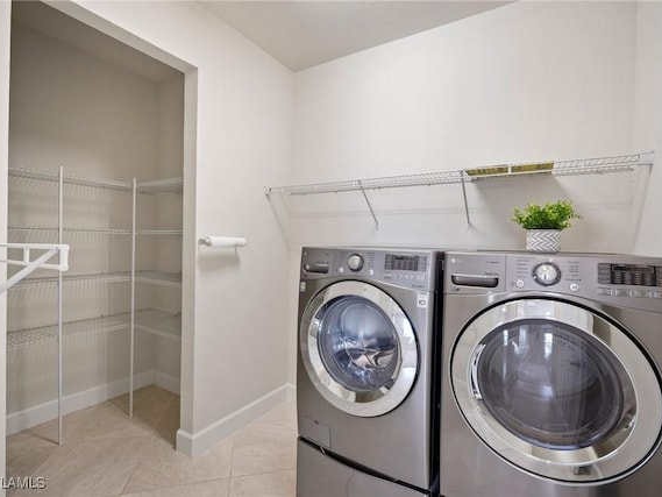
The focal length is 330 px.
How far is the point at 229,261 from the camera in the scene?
6.48ft

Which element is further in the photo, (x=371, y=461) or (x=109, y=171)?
(x=109, y=171)

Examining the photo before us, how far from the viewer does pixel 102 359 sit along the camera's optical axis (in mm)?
2408

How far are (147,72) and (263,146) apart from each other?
116 centimetres

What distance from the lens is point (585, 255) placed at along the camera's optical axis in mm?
997

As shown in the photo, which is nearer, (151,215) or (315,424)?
(315,424)

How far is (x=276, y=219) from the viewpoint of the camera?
2336mm

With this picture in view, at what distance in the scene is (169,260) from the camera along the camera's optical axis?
2.60m

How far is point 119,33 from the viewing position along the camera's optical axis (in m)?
1.49

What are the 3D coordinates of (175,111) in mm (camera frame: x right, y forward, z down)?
(-1226, 2623, -1082)

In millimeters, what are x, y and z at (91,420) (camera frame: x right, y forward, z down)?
(-1510, 2111, 1086)

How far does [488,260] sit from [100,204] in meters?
2.51

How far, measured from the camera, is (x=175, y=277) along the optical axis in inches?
89.7

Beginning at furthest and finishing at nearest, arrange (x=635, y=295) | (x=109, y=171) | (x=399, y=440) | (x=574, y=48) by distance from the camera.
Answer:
(x=109, y=171) > (x=574, y=48) > (x=399, y=440) > (x=635, y=295)

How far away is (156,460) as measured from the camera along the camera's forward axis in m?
1.75

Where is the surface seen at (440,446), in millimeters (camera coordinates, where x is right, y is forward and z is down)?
(387, 1157, 698)

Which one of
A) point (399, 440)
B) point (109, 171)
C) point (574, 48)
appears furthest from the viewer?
point (109, 171)

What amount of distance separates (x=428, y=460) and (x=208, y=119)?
6.23ft

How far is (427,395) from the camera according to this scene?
1153mm

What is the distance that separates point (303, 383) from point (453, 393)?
0.64m

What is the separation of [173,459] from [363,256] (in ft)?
4.96

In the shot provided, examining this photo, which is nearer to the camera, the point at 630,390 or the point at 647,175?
the point at 630,390

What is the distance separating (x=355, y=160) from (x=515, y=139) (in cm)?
93
